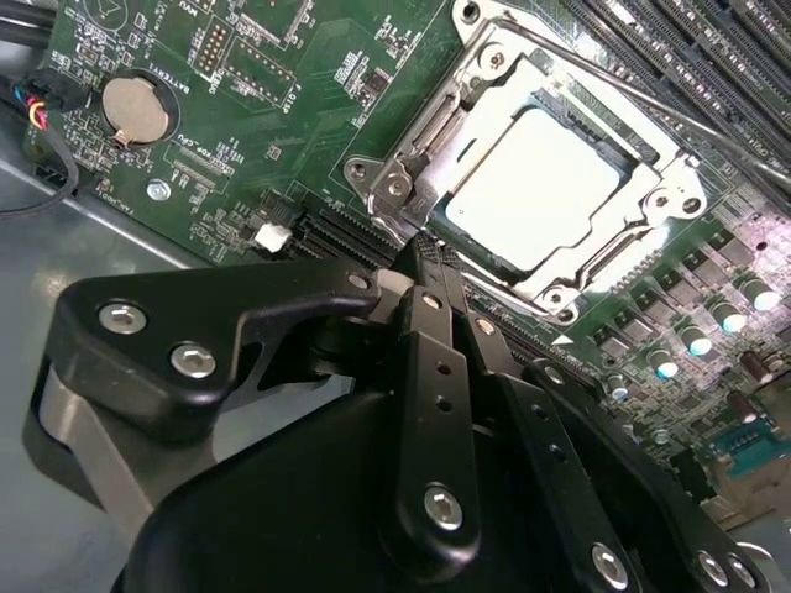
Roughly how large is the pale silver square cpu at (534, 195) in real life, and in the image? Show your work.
Physical size ≈ 4.3 cm
Edge pixels: (490, 250), (581, 139)
Size in pixels = √((581 − 490)² + (250 − 139)²) = 144 px
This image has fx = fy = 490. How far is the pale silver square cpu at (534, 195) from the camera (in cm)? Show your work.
Depth = focal length × physical size / size in pixels = 490 × 4.3 / 144 = 14.6 cm
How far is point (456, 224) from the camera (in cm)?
15.9
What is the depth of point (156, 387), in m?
0.064
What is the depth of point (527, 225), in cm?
15.8
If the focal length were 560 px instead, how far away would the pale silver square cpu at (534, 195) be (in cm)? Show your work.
Depth = focal length × physical size / size in pixels = 560 × 4.3 / 144 = 16.7 cm
